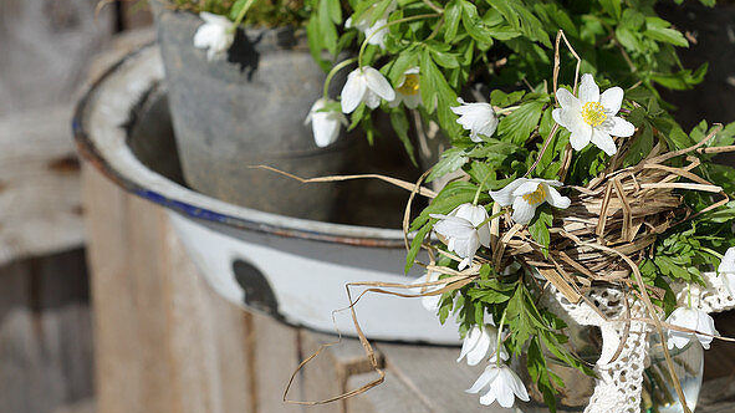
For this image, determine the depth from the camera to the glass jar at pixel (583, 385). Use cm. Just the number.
96.9
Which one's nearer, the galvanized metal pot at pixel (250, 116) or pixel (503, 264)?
pixel (503, 264)
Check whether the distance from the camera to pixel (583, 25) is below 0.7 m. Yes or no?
no
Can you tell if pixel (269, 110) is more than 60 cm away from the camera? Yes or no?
yes
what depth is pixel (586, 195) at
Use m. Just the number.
0.935
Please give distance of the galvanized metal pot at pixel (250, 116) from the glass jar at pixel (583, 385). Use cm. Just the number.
22.6
